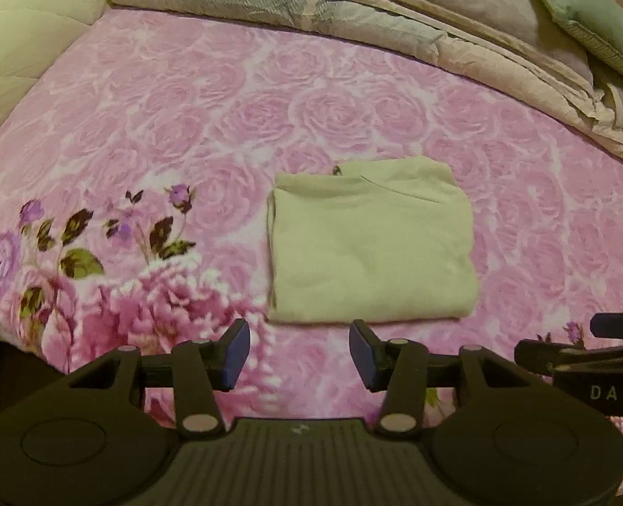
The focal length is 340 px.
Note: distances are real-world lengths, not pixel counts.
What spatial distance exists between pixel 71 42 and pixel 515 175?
3.426 ft

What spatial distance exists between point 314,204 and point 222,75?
34.0 cm

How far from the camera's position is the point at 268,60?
56.1cm

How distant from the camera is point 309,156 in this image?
47.7cm

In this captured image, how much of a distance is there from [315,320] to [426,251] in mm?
148

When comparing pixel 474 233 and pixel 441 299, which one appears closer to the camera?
pixel 441 299

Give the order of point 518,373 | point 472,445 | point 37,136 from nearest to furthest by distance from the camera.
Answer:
point 472,445, point 518,373, point 37,136

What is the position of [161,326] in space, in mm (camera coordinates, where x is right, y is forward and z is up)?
(-177, 371, -88)

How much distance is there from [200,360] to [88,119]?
61.6cm

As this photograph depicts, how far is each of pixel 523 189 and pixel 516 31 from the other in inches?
13.19

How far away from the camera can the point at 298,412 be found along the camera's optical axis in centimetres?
34.7

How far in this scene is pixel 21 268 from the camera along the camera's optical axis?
37.6cm

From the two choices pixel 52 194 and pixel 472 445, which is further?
pixel 52 194

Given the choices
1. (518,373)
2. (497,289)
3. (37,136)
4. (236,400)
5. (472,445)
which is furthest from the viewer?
(37,136)

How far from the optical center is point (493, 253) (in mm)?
439

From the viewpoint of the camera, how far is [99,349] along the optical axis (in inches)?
13.79

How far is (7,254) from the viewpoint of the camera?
382 millimetres

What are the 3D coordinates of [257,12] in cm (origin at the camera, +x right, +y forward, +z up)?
(-10.7, 56.7, 49.7)

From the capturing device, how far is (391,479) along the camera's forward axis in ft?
0.15

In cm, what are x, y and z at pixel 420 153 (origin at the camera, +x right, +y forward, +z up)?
(17.1, 49.9, 15.5)

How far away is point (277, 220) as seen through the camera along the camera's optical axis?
0.39 meters

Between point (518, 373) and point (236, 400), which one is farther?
point (236, 400)

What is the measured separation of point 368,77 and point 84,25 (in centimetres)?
74.5
